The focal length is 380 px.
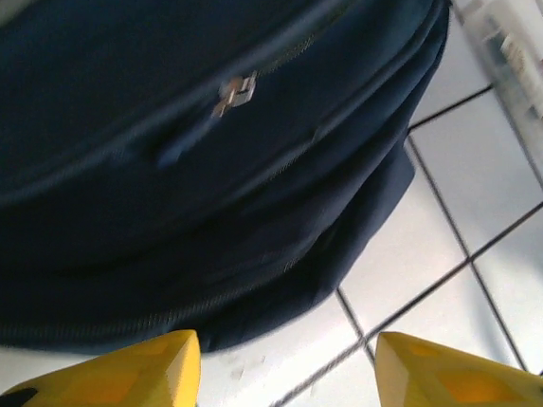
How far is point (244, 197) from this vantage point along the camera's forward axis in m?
0.152

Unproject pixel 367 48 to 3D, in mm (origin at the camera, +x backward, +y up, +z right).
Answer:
(-160, 66, 41)

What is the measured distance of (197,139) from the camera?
5.78 inches

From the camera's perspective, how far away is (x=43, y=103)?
12.7 cm

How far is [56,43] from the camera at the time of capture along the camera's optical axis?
13.1cm

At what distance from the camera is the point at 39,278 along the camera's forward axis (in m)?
0.136

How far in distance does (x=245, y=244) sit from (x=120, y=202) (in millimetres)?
49

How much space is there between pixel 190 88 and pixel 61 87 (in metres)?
0.043

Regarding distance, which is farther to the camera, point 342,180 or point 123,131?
point 342,180

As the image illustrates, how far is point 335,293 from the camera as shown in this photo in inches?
8.66

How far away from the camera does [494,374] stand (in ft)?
0.223

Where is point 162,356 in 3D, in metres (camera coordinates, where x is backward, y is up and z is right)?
(-0.076, -0.031, -0.022)

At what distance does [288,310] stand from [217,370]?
0.064 meters

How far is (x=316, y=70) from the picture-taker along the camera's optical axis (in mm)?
155

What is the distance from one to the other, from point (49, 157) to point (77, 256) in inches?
1.44

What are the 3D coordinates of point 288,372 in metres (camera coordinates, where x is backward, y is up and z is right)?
(-0.203, -0.093, 0.009)

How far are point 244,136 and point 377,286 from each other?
0.135 m

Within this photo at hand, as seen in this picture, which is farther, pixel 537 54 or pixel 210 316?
pixel 537 54

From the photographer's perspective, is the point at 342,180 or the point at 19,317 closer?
the point at 19,317

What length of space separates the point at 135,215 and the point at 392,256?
0.532ft

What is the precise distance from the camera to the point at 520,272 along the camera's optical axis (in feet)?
0.882

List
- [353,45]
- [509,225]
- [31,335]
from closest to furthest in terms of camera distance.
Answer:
[31,335] → [353,45] → [509,225]

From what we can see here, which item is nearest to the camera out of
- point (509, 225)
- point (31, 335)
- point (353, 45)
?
point (31, 335)
